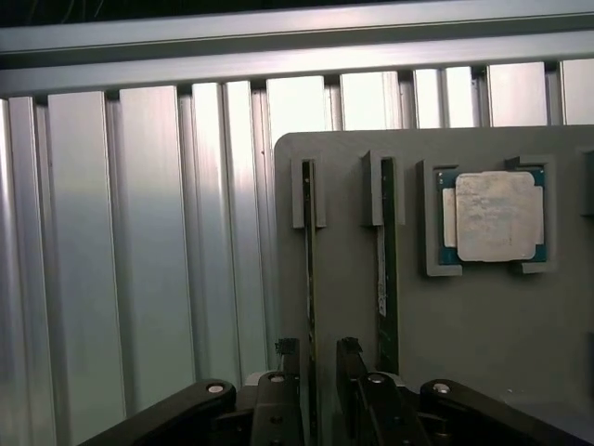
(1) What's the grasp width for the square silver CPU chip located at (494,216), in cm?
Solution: 4.2 cm
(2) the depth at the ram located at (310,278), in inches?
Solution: 7.0 in
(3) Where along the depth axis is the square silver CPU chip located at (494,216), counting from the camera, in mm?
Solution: 174 mm
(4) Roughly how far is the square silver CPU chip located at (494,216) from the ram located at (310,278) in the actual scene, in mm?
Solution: 93 mm
